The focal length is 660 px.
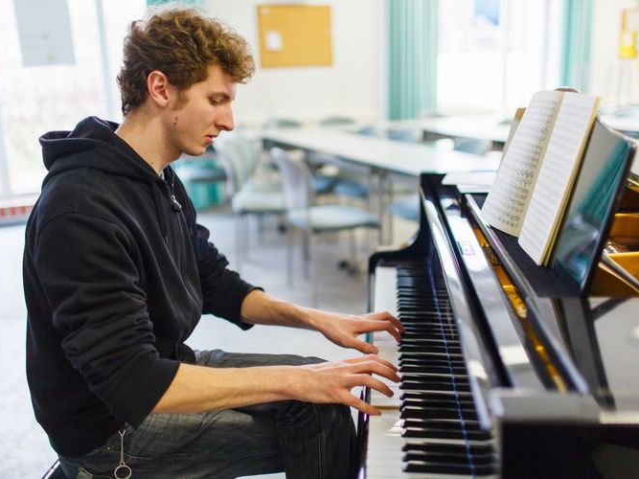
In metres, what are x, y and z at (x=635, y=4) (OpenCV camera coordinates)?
(3.86, -2.87, 7.99)

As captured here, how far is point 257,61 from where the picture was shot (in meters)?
6.78

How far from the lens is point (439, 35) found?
23.9ft

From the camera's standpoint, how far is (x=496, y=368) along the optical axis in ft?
2.69

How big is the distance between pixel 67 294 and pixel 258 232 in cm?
437

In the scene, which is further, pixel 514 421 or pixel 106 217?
pixel 106 217

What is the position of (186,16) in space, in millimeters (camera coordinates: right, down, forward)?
(-256, -428, 1271)

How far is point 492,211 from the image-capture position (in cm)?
142

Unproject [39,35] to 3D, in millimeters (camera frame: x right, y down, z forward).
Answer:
(-2369, -1724, 5628)

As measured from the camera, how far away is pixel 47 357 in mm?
1215

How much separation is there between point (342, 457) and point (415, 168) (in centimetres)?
235

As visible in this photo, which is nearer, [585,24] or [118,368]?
[118,368]

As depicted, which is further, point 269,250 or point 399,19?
point 399,19

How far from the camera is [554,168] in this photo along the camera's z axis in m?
1.15

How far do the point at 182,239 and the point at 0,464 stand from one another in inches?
56.1

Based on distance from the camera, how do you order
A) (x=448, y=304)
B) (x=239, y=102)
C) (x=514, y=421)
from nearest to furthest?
(x=514, y=421)
(x=448, y=304)
(x=239, y=102)

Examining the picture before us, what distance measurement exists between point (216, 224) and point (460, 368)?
4.86 m

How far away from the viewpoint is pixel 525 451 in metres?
0.71

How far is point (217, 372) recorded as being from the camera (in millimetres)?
1125

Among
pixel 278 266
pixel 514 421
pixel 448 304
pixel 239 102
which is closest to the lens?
pixel 514 421

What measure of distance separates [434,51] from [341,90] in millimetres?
1119

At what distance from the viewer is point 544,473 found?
2.44 ft

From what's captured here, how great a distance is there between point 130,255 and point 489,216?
2.46 feet
